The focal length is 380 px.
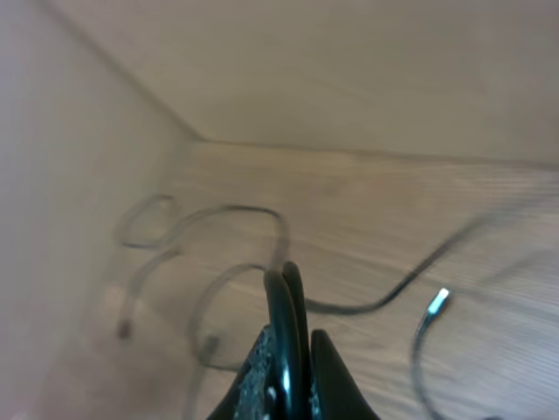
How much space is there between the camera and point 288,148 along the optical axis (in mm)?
720

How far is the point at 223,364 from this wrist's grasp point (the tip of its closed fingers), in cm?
51.1

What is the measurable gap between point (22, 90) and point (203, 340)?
569 millimetres

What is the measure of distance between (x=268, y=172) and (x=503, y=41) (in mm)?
470

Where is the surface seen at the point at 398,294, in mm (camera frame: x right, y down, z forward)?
(145, 102, 448)

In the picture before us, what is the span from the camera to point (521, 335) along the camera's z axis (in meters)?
0.35

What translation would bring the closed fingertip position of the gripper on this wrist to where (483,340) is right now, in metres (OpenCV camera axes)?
(0.202, 0.098, 0.275)

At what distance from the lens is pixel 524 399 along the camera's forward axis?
12.89 inches

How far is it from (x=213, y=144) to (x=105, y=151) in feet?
0.76

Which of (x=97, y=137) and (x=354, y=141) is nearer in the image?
(x=354, y=141)

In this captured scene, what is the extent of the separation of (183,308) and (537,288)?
540 millimetres

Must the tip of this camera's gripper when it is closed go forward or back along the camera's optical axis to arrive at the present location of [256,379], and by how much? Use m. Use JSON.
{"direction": "back", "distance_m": 0.029}

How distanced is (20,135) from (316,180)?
1.851 ft

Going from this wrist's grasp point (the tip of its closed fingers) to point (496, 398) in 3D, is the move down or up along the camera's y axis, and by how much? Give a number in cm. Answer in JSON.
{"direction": "down", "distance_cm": 14.3}

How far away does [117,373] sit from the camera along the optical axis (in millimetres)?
702

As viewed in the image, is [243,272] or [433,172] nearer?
[433,172]

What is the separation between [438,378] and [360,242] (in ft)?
0.65

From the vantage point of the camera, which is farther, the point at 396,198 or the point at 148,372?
the point at 148,372

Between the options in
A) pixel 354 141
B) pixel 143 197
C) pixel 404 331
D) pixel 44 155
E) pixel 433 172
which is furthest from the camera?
pixel 143 197

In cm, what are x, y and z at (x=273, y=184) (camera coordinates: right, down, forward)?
(-1.0, -4.6, 69.3)

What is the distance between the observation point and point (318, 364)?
7.1cm

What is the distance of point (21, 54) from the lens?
0.72 meters

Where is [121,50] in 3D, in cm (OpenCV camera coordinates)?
(-28.2, -28.6, 69.4)

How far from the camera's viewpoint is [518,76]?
0.33m

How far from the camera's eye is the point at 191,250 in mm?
745

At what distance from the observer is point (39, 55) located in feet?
2.41

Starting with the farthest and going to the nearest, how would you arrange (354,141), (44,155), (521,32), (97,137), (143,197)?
1. (143,197)
2. (97,137)
3. (44,155)
4. (354,141)
5. (521,32)
